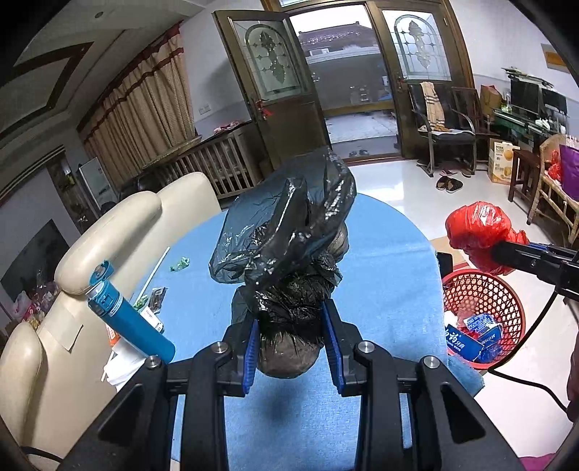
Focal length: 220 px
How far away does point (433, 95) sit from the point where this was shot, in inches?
approx. 61.1 in

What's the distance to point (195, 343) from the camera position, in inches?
approx. 15.8 in

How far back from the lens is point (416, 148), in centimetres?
approx. 214.0 cm

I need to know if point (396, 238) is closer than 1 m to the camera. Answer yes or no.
yes

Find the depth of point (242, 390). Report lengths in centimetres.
approx. 6.5 cm

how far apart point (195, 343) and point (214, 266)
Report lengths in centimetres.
approx. 38.0 cm

